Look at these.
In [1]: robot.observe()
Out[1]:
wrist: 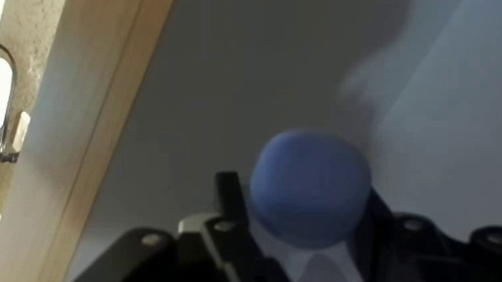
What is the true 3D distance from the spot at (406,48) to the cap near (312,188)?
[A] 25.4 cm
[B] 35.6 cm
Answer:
A
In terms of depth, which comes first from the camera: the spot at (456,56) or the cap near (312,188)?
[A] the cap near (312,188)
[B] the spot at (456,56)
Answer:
A
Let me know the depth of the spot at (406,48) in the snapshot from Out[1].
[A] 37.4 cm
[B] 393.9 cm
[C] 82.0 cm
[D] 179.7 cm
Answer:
A
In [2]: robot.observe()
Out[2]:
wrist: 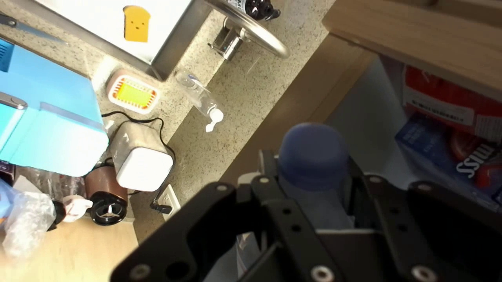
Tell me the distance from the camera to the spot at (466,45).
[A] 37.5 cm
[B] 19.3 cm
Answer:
B
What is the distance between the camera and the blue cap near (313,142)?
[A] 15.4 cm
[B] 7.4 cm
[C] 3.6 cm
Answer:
A
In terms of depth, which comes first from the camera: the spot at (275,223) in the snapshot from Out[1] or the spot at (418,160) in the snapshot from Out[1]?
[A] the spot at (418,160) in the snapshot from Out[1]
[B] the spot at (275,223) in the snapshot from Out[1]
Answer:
B
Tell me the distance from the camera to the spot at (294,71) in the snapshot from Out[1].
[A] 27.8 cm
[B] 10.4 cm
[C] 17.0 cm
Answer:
A
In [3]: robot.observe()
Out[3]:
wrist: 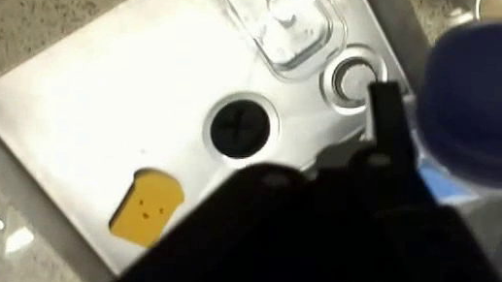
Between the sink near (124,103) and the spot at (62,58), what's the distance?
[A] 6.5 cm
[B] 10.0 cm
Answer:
B
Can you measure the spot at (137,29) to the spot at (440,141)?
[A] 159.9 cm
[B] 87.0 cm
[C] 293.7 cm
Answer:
B
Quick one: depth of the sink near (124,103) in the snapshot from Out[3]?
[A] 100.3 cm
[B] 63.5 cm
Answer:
A
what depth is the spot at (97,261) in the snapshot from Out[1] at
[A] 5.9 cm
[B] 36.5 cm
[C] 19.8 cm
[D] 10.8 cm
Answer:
D
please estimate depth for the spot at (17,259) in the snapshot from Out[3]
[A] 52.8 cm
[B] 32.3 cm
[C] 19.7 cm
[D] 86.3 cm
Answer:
D
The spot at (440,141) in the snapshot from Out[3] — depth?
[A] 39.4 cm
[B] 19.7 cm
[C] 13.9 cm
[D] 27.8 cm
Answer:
C
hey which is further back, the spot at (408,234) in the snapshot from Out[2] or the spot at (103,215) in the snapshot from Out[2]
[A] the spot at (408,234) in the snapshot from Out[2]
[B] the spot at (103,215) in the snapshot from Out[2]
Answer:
B
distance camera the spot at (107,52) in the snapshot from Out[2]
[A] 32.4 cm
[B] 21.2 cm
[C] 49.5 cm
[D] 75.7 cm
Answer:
D
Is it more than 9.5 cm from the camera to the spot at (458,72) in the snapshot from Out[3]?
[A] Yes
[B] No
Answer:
A
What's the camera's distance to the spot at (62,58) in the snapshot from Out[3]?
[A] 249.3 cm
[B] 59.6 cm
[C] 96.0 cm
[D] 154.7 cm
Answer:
C
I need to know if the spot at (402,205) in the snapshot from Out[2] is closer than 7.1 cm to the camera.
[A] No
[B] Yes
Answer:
A
